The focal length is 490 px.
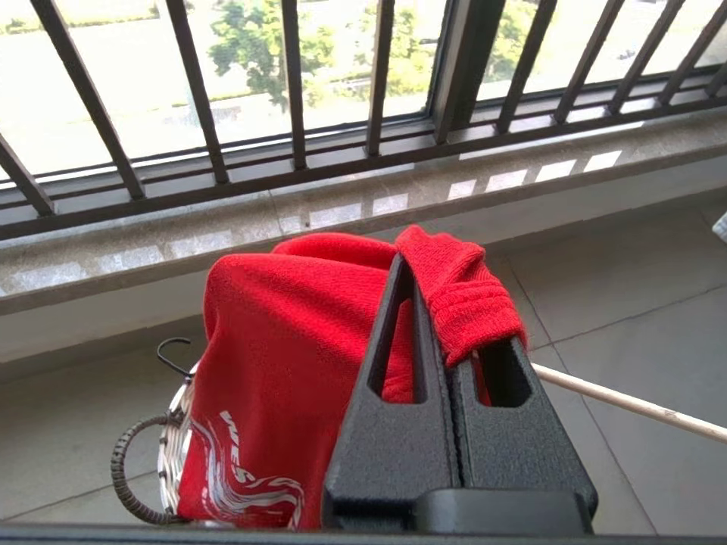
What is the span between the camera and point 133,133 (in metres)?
0.759

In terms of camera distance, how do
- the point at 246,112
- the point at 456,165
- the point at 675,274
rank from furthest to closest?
the point at 675,274 > the point at 456,165 > the point at 246,112

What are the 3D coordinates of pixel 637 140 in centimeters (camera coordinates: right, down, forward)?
(58.5, -28.2, 101.8)

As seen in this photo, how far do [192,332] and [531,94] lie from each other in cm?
82.2

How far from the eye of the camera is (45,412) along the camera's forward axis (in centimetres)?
92.9

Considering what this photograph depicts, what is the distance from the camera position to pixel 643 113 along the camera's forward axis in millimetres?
999

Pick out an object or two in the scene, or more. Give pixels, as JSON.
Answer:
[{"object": "laundry basket", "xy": [163, 455]}, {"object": "red garment", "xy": [283, 364]}]

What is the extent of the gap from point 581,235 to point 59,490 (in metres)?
1.220

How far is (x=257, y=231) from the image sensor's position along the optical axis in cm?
83.3

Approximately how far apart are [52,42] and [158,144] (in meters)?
0.231

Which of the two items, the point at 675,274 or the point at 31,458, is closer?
the point at 31,458

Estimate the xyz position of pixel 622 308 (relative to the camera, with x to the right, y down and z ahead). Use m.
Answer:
(0.605, 0.084, 1.114)

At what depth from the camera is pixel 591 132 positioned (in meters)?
1.021

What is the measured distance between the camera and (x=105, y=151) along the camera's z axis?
30.59 inches

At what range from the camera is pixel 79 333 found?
89.9cm

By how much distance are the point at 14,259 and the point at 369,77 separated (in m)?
0.617

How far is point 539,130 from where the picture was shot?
0.932 meters

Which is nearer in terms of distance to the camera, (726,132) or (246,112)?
(246,112)
